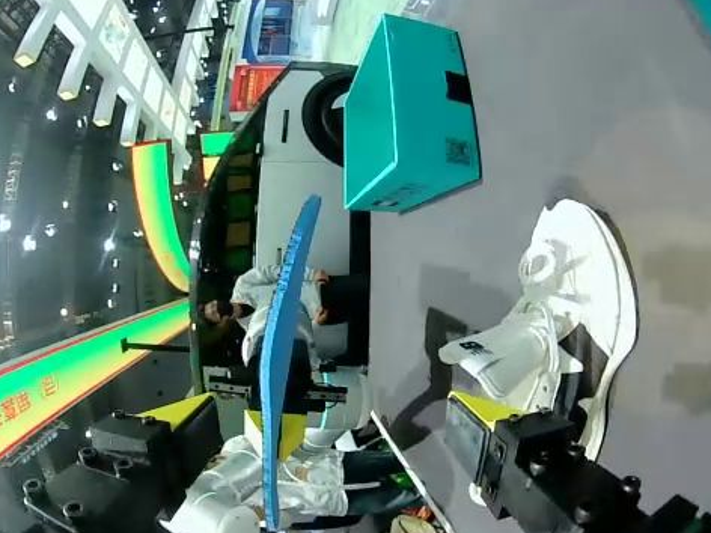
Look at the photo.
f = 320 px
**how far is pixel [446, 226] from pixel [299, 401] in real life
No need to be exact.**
41 cm

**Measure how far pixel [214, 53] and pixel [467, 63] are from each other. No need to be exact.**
808 cm

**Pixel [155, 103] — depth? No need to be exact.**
557 cm

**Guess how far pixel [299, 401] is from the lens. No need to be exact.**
29 cm

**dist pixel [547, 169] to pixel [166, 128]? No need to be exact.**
766 cm

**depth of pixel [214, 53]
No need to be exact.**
589 cm

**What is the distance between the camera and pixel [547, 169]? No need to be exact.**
31 cm

